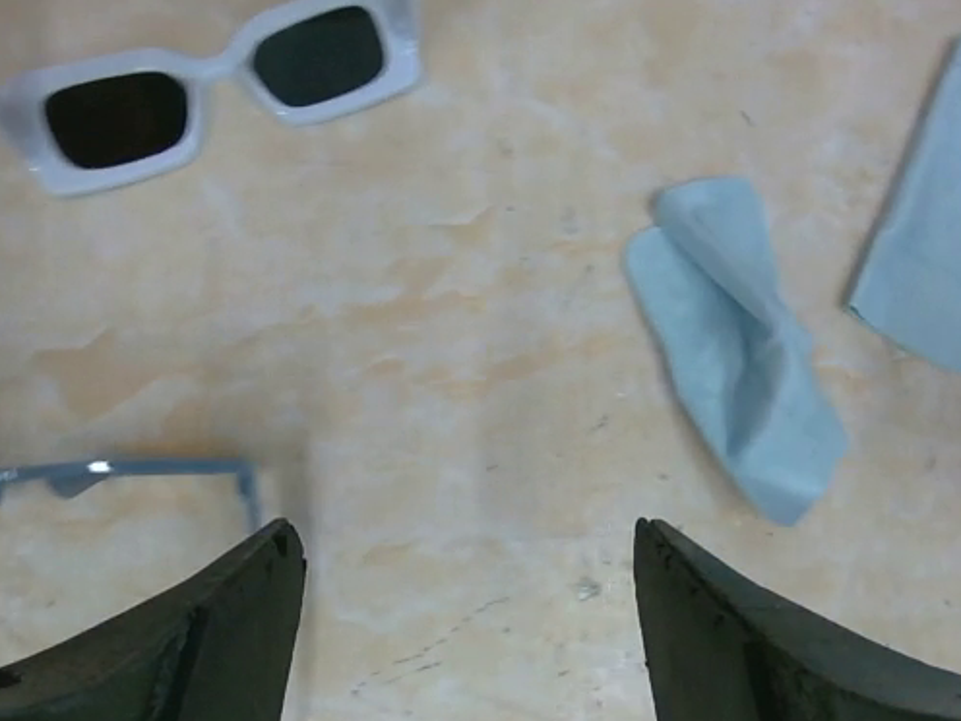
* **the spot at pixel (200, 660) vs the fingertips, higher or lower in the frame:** lower
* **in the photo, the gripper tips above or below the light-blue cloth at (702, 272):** below
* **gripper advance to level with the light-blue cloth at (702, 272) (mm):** 169
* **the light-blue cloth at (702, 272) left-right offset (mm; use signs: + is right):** +93
